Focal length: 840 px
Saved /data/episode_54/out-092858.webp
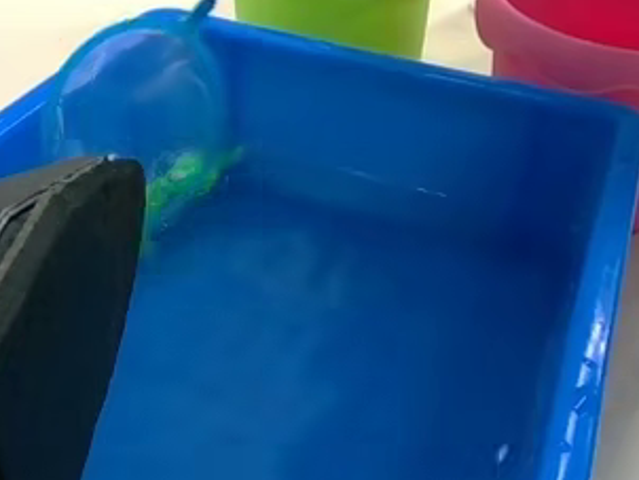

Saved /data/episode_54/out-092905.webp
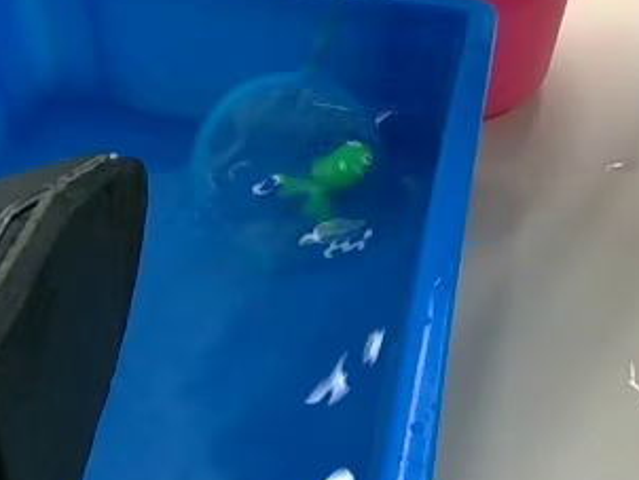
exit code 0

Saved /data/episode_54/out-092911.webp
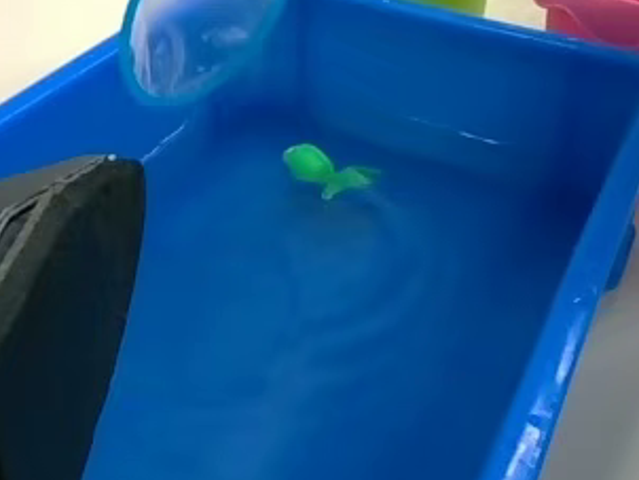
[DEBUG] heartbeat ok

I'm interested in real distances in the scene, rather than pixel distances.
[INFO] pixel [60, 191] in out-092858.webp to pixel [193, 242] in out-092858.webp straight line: 22.7 cm
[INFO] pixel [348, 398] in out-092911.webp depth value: 24.7 cm
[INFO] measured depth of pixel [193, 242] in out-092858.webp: 30.3 cm
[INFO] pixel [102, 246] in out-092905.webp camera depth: 8.6 cm
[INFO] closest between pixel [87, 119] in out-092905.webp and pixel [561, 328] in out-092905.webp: Pixel [561, 328] in out-092905.webp
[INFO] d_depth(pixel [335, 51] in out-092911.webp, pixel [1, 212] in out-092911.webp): 24.9 cm
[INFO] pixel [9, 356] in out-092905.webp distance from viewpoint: 6.4 cm
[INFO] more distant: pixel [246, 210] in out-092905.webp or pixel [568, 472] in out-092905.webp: Pixel [246, 210] in out-092905.webp
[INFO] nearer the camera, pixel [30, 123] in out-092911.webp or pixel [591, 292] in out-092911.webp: Pixel [591, 292] in out-092911.webp
